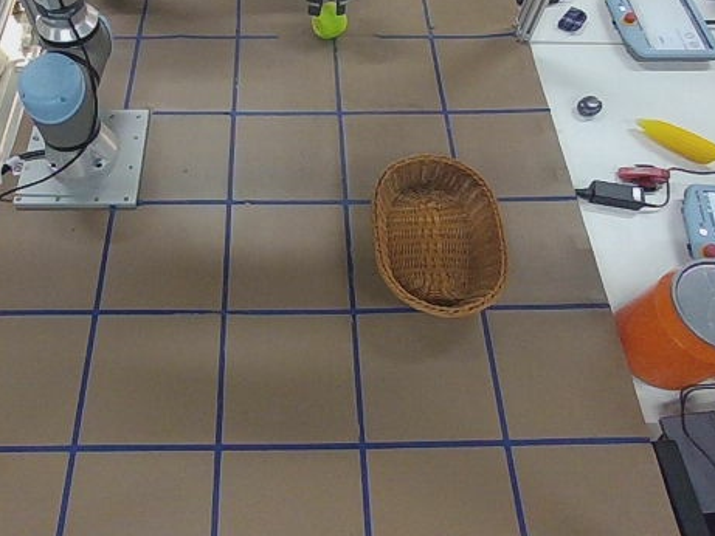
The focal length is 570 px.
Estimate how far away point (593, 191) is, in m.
1.261
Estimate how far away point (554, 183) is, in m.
1.195
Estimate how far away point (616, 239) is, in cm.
121.9
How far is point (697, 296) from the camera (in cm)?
93.0
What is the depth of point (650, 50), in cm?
144.7
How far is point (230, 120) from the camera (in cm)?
129.5
